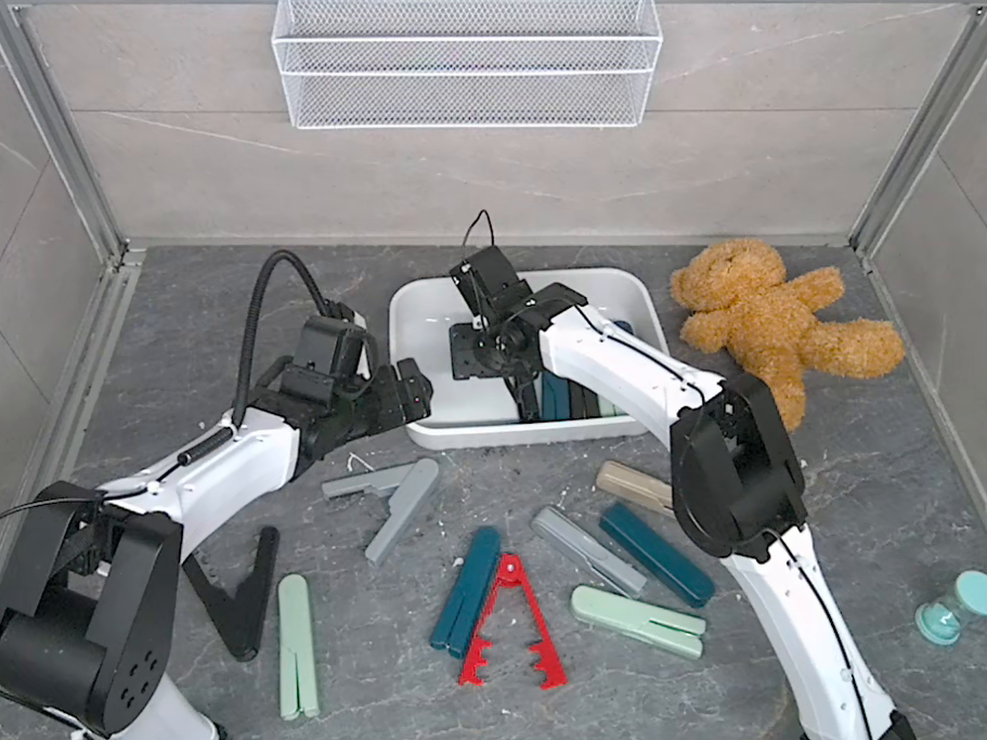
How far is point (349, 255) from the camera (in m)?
1.23
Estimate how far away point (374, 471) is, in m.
0.98
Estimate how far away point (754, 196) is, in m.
1.21
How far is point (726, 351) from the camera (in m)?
1.07
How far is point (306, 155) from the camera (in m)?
1.15
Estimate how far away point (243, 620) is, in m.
0.85
